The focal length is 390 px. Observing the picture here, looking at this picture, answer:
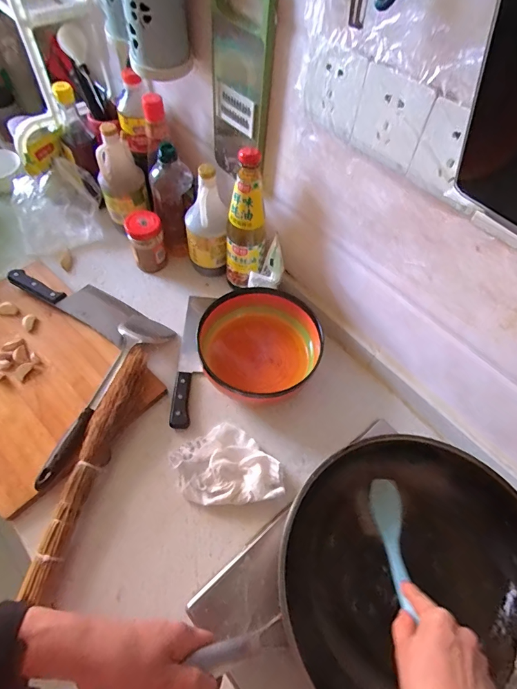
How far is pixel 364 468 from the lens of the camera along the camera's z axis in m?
0.51

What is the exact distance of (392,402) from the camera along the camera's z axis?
663mm

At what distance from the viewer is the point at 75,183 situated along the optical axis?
0.82 m

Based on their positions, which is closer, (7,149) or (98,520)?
(98,520)

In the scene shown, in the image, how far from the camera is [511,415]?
53.4cm

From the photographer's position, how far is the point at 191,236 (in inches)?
28.71

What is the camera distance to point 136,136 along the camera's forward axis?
29.68 inches

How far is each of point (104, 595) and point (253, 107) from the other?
2.277 feet

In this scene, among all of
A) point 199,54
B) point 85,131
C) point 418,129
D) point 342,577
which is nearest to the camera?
point 418,129

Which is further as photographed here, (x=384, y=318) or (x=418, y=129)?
(x=384, y=318)

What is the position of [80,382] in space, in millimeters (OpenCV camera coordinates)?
(-296, 63, 652)

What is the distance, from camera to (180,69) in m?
0.62

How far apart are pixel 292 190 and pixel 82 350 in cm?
44.0

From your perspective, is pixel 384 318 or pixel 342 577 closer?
pixel 342 577

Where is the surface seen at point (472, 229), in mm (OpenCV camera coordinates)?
(235, -126, 428)

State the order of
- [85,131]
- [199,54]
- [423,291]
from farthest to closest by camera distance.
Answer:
[85,131]
[199,54]
[423,291]

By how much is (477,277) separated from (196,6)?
0.54 meters

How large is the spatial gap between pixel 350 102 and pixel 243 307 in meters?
0.35

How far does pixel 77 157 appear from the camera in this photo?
82.8 cm

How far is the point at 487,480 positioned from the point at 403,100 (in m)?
0.46

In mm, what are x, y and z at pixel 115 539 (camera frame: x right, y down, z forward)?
(-197, 271, 541)

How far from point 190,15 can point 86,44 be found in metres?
0.38

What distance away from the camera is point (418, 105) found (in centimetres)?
39.8
